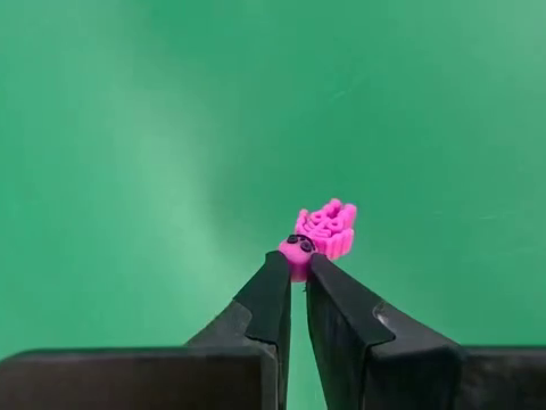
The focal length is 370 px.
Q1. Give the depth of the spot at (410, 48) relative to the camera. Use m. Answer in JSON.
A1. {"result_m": 0.220}

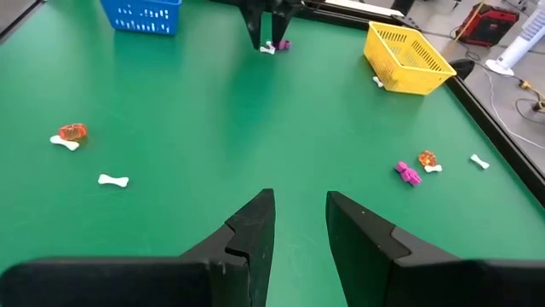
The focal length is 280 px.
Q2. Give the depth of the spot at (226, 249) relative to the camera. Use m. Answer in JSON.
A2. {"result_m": 0.061}

